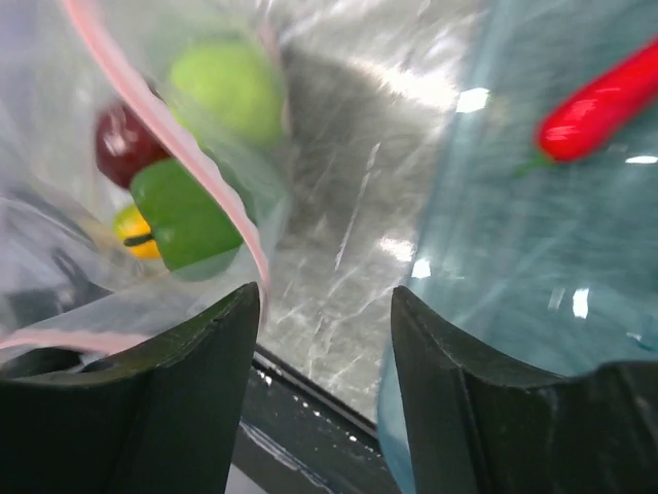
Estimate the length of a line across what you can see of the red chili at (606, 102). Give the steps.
Actual size ≈ 2.7 cm
Opposite edges: (592, 82), (621, 124)
Size in the image = √((621 − 592)² + (124 − 82)²) = 51 px
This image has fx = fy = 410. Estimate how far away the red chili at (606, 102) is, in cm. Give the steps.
Distance = focal length × actual size / size in the image = 410 × 2.7 / 51 = 21.7 cm
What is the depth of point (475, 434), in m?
0.056
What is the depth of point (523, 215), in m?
0.259
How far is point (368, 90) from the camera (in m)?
0.299
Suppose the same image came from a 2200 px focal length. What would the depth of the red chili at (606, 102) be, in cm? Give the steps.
Distance = focal length × actual size / size in the image = 2200 × 2.7 / 51 = 116.5 cm
